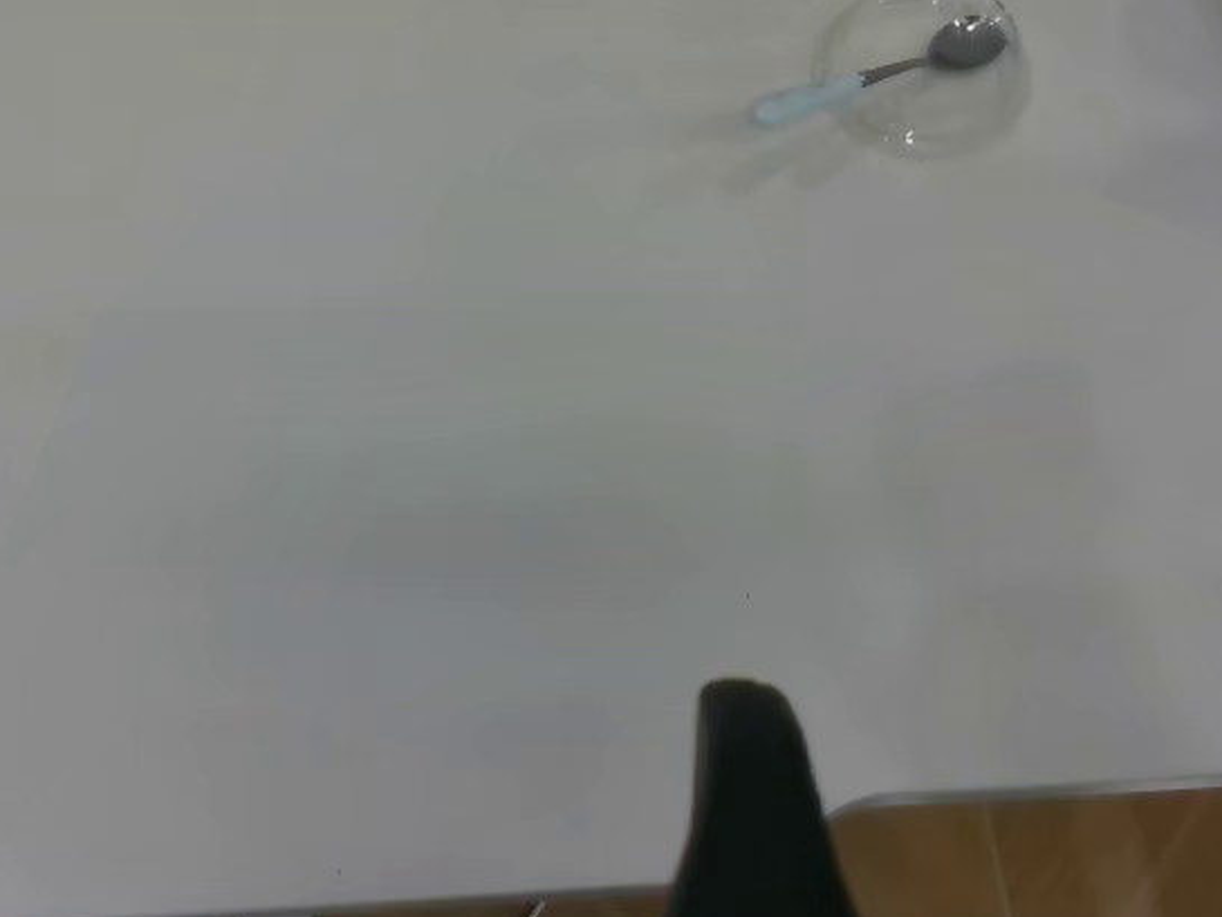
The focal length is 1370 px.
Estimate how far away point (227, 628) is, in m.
0.487
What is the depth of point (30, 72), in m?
0.591
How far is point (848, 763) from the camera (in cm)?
46.5
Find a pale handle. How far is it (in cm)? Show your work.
Position in the image: (776, 108)
Endpoints: (751, 115), (864, 87)
Apparent span = sqrt((864 - 751)^2 + (115 - 87)^2) = 116 px
Physical span: about 5.0 cm
Distance from the camera = focal length * physical span / apparent span = 1370 * 5.0 / 116 = 59.1 cm
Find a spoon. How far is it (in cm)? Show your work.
Position in the image: (965, 43)
Endpoints: (752, 106), (1004, 33)
Apparent span = sqrt((1004 - 752)^2 + (106 - 33)^2) = 262 px
Physical span: about 11.3 cm
Distance from the camera = focal length * physical span / apparent span = 1370 * 11.3 / 262 = 59.1 cm
